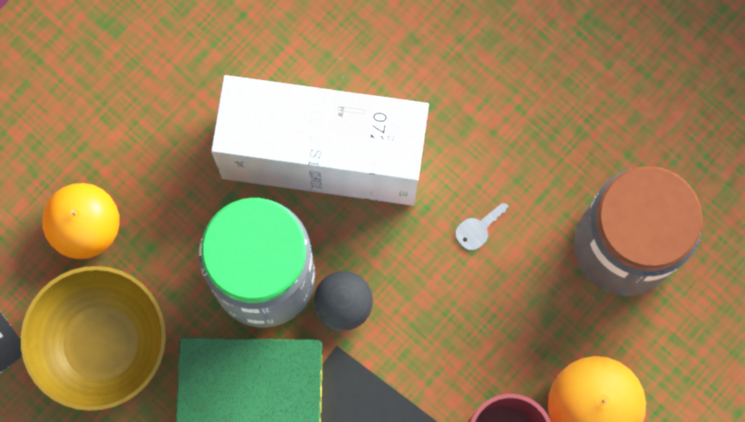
Question: What's the distance to the key at <477, 229> from the camera position? [metres] Return JSON.
Answer: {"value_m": 1.33}

Question: Tell me the distance from the viewpoint to the bowl at <93, 338>. [metres] Return JSON.
Answer: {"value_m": 1.31}

Question: The box at <319, 140> is how far from the camera? [metres] Return JSON.
Answer: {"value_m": 1.25}

Question: How far is the point at <10, 406> from me, looking through this camera? [metres] Return JSON.
Answer: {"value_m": 1.31}

Question: How far away from the viewer does the jar at <258, 262> sit? [metres] Return JSON.
Answer: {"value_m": 1.19}

Question: What's the camera depth reading for the point at <314, 411>? [metres] Return JSON.
Answer: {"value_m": 1.28}

